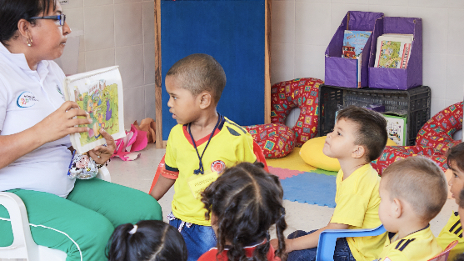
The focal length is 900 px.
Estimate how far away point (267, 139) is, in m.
6.29
